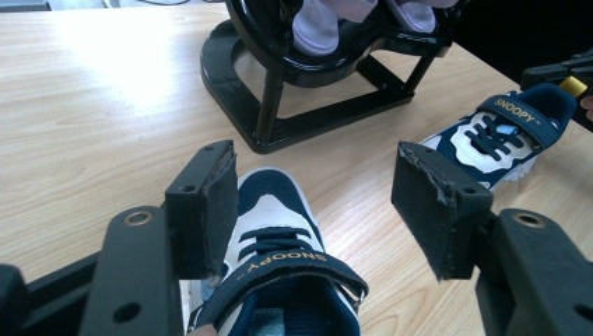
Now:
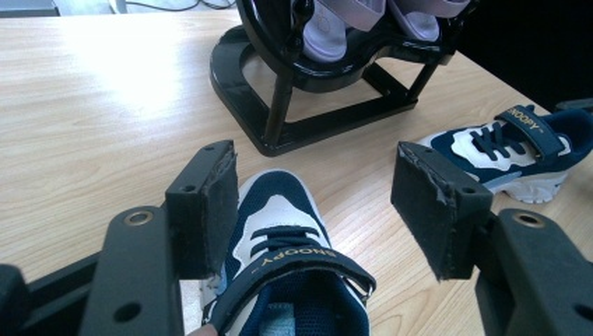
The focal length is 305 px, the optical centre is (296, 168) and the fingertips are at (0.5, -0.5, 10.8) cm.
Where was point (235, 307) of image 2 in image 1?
[219, 316]
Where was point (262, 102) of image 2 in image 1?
[254, 98]
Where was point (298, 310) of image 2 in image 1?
[288, 315]
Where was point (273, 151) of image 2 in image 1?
[265, 149]
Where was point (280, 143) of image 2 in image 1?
[272, 140]
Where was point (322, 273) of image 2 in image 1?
[311, 278]
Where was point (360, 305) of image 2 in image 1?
[351, 312]
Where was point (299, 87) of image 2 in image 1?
[290, 82]
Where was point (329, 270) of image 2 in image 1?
[318, 276]
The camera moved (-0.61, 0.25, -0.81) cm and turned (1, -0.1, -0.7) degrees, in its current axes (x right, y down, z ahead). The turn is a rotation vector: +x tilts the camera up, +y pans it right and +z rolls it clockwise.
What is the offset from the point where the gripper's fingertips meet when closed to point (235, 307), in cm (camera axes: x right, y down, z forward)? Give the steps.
Match in image 1: (219, 316)
Lens distortion: small
With the camera's turn undone = (219, 316) rotated by (-1, 0.1, 0.7) degrees = (217, 322)
Parallax in x = 217 - 235 = -18 px
Pixels from centre = 217 - 296 = -79 px
Depth = (focal length * move right - pixels from centre * move ahead) / parallax = (305 * (-0.61) - (-79) * (-0.81)) / (-18) = (-186.05 - 63.99) / (-18) = -250.04 / (-18) = 13.9 cm
Right of the camera = (x - centre x) * depth / focal length = (235 - 296) * 13.9 / 305 = -2.8 cm
Down from the camera = (y - centre y) * depth / focal length = (307 - 168) * 13.9 / 305 = 6.3 cm
From the fingertips = (right, down, depth) - fingertips = (-2.8, 6.3, 13.9) - (0.5, -0.5, 10.8) = (-3.3, 6.8, 3.1) cm
Between the fingers? no
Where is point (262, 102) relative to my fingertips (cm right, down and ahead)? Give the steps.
Match in image 1: (254, 98)
Lens distortion: small
With the camera's turn undone = (254, 98) rotated by (-1, 0.1, 0.7) degrees = (256, 103)
Parallax in x = 256 - 262 = -6 px, too small to triangulate
Depth: about 35.2 cm
Right of the camera = (x - centre x) * depth / focal length = (262 - 296) * 35.2 / 305 = -3.9 cm
Down from the camera = (y - centre y) * depth / focal length = (102 - 168) * 35.2 / 305 = -7.6 cm
From the fingertips = (right, down, depth) - fingertips = (-3.9, -7.6, 35.2) - (0.5, -0.5, 10.8) = (-4.4, -7.1, 24.4) cm
Between the fingers? no
